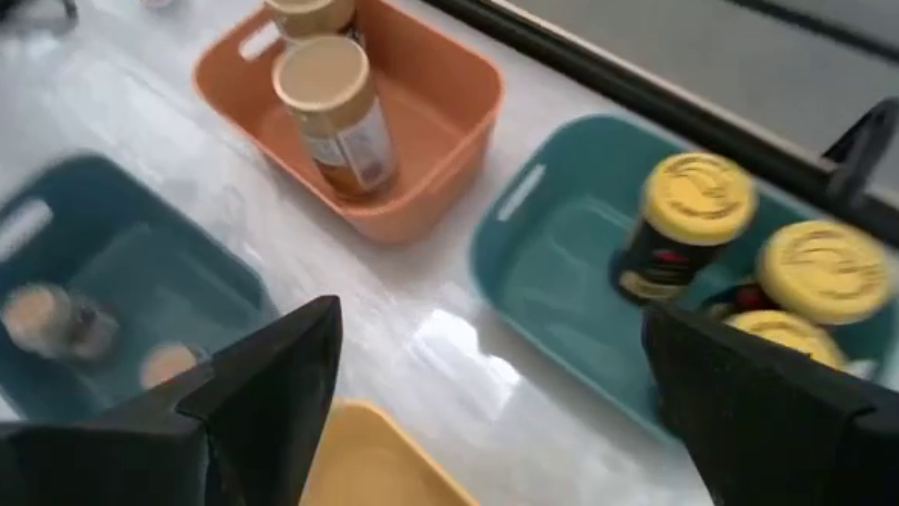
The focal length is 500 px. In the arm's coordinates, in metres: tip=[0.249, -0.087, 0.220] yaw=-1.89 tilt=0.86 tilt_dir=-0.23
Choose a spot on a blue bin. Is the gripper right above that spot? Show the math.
Blue bin: at (114, 246)
Where the gripper would land: (503, 436)
Error right in the picture ≈ -0.291 m
Error up in the picture ≈ 0.135 m
Picture right, in the arm's axes = (cos(yaw), sin(yaw)) = (cos(-1.89), sin(-1.89)) = (-0.314, -0.949)
Picture up, in the arm's axes = (-sin(yaw), cos(yaw)) = (0.949, -0.314)
Move = error right × picture right + error up × picture up = -0.291 × (-0.314, -0.949) + 0.135 × (0.949, -0.314) = (0.219, 0.234) m
Goal = tip + move = (0.249, -0.087) + (0.219, 0.234) = (0.468, 0.147) m
Distance to move = √(0.219² + 0.234²) = 0.320 m
Lined up (within 0.02 m)? 0.320 ≥ 0.02, so no
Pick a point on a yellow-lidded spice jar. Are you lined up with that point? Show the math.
Yellow-lidded spice jar: at (699, 190)
Where the gripper would land: (503, 436)
Error right in the picture ≈ 0.104 m
Error up in the picture ≈ 0.101 m
Picture right, in the arm's axes = (cos(yaw), sin(yaw)) = (cos(-1.89), sin(-1.89)) = (-0.314, -0.949)
Picture up, in the arm's axes = (-sin(yaw), cos(yaw)) = (0.949, -0.314)
Move = error right × picture right + error up × picture up = 0.104 × (-0.314, -0.949) + 0.101 × (0.949, -0.314) = (0.063, -0.130) m
Goal = tip + move = (0.249, -0.087) + (0.063, -0.130) = (0.312, -0.217) m
Distance to move = √(0.063² + (-0.130)²) = 0.144 m
Lined up (within 0.02 m)? 0.144 ≥ 0.02, so no
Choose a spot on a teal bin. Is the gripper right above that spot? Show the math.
Teal bin: at (553, 230)
Where the gripper would land: (503, 436)
Error right in the picture ≈ 0.043 m
Error up in the picture ≈ 0.137 m
Picture right, in the arm's axes = (cos(yaw), sin(yaw)) = (cos(-1.89), sin(-1.89)) = (-0.314, -0.949)
Picture up, in the arm's axes = (-sin(yaw), cos(yaw)) = (0.949, -0.314)
Move = error right × picture right + error up × picture up = 0.043 × (-0.314, -0.949) + 0.137 × (0.949, -0.314) = (0.117, -0.084) m
Goal = tip + move = (0.249, -0.087) + (0.117, -0.084) = (0.366, -0.171) m
Distance to move = √(0.117² + (-0.084)²) = 0.144 m
Lined up (within 0.02 m)? 0.144 ≥ 0.02, so no
